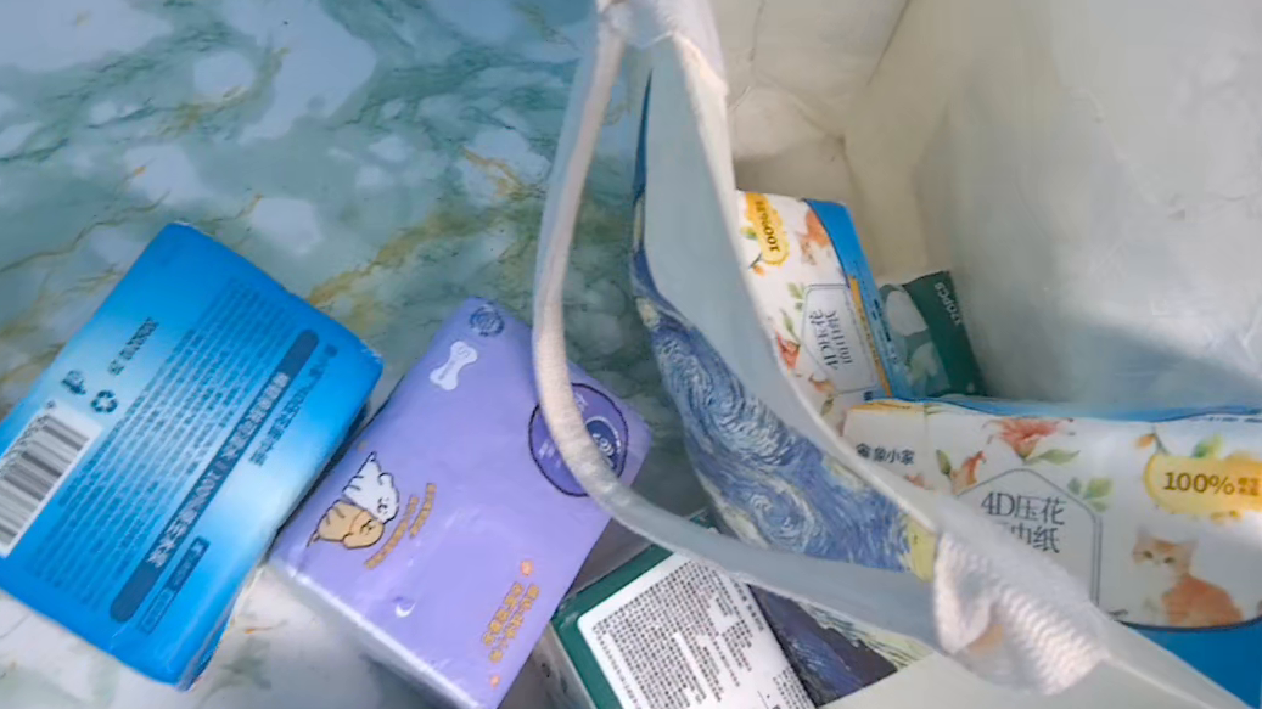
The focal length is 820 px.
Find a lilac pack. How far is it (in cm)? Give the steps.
Pixel: (444, 532)
Edge pixels: (370, 646), (540, 415)
Apparent size = sqrt((540 - 370)**2 + (646 - 415)**2) = 287 px
Actual size ~ 10.4 cm
Distance = focal length * actual size / apparent size = 820 * 10.4 / 287 = 29.7 cm
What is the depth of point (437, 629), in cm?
29.7
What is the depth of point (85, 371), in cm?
27.1
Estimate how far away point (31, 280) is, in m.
0.332
